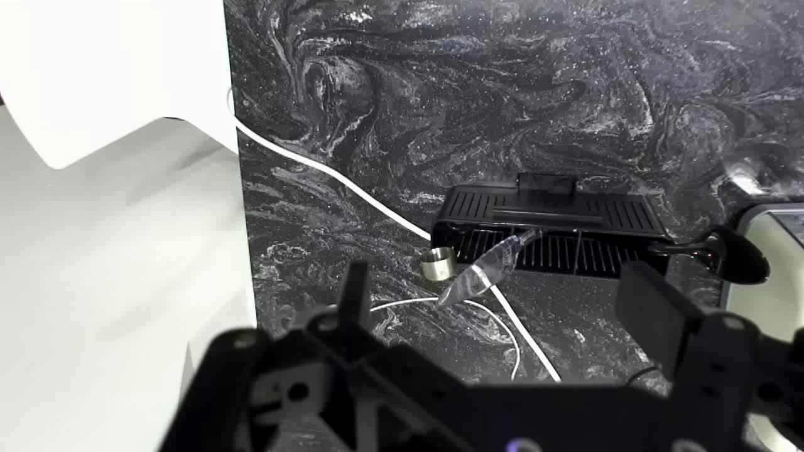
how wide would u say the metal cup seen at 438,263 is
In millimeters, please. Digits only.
38
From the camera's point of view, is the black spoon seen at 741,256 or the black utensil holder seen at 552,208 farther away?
black utensil holder
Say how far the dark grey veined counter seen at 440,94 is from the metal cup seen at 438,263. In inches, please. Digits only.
8.9
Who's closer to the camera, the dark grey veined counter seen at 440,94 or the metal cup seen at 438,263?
metal cup
